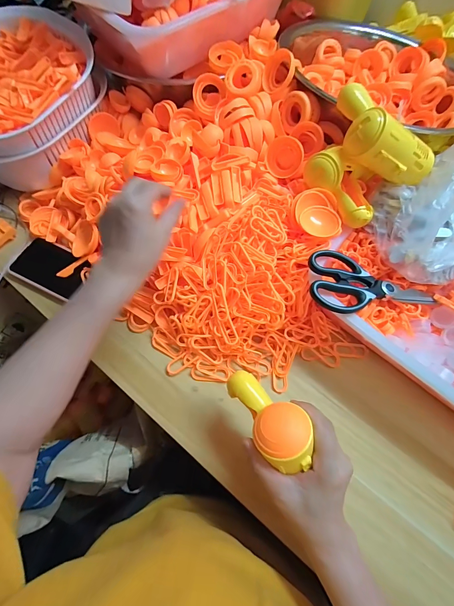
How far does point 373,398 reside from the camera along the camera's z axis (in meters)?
0.417

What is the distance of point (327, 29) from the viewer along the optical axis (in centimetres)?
52.8

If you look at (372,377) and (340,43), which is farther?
(340,43)

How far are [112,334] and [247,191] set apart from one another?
0.984 feet

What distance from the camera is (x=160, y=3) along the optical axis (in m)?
0.421

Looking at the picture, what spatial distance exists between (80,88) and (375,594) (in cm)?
76.1

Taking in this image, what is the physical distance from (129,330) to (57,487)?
0.895 feet

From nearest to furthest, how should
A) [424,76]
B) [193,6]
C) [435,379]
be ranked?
[435,379]
[193,6]
[424,76]

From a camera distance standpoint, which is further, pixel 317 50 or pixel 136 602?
pixel 317 50

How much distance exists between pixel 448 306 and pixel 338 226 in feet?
0.593

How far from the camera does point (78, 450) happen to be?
45.7 centimetres

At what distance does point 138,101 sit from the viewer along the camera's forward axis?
21.31 inches

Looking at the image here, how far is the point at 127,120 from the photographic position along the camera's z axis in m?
0.545

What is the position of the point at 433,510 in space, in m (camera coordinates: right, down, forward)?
(0.256, 0.257, 0.356)

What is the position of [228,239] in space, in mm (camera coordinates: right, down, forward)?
(2, -90, 410)

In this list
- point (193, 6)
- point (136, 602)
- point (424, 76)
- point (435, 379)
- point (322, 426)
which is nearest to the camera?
point (136, 602)

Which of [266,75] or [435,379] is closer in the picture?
[435,379]

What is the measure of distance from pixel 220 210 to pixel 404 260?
0.849 ft

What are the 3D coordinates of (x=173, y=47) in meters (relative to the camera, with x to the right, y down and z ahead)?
(-0.087, -0.420, 0.473)

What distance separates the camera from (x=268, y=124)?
17.74 inches

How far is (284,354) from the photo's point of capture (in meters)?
0.424

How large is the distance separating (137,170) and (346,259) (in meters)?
0.339

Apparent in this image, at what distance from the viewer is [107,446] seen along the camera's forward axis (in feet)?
1.528
